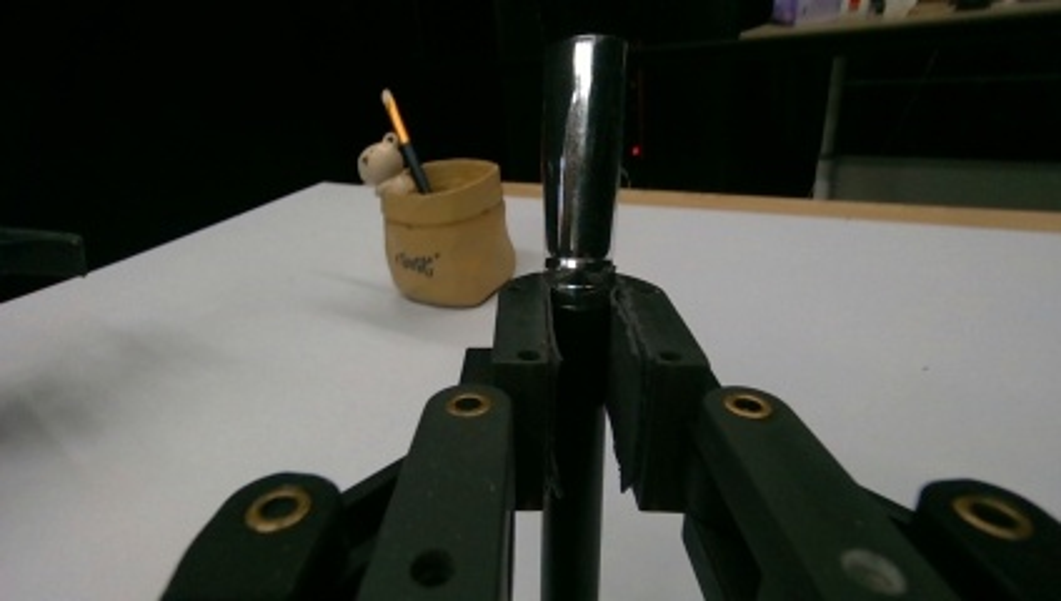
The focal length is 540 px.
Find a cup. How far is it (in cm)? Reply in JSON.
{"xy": [449, 231], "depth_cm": 31.9}
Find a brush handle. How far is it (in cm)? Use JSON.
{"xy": [414, 164], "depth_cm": 34.3}
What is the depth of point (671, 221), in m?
0.421
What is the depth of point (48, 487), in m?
0.246
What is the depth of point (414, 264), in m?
0.336
